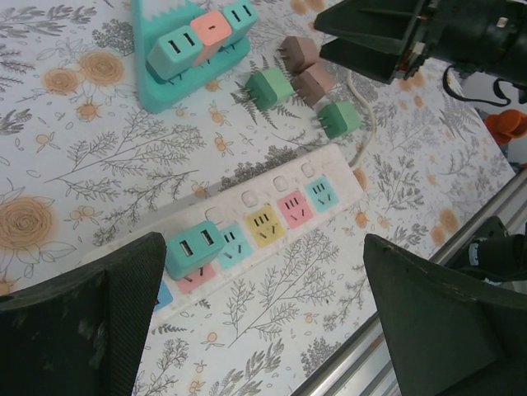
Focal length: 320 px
To make the strip at 284,207 bump the plug at 196,246 by a sideways shove, should the shove go rightward or leftward, as the camera sees it?
=> leftward
Sweeping a sheet leftward across the whole view, which ends up covered first: the plug at 196,246 or the strip at 284,207?
=> the strip
